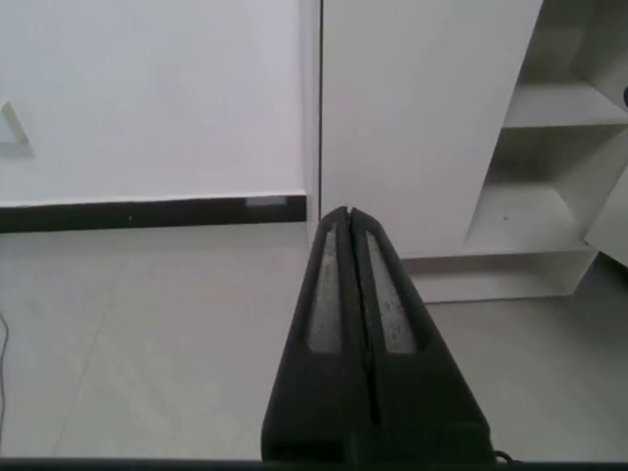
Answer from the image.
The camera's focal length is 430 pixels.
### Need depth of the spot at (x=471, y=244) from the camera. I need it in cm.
82.2 centimetres

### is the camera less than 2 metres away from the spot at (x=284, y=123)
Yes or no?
yes

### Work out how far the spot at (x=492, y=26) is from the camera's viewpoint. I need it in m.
0.541 metres

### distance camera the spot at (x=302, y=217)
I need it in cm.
107.1 centimetres

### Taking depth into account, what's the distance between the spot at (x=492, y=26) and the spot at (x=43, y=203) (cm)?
98.9 centimetres

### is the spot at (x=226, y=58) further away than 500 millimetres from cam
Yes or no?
yes

